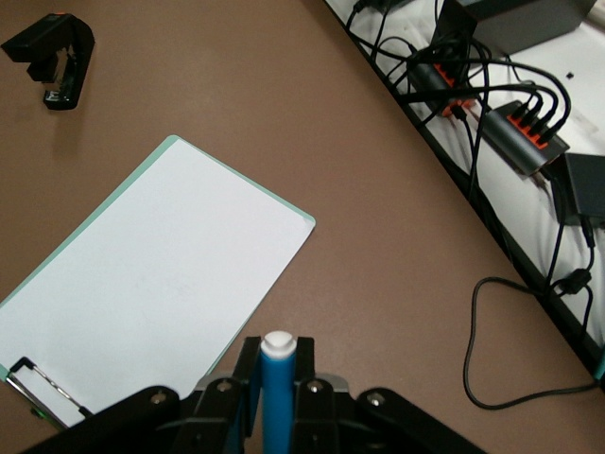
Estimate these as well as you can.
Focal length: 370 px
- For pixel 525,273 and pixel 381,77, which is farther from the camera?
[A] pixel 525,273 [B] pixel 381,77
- B
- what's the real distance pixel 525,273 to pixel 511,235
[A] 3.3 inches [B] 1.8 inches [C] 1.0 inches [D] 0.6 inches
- B
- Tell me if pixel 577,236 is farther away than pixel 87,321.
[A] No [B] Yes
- B
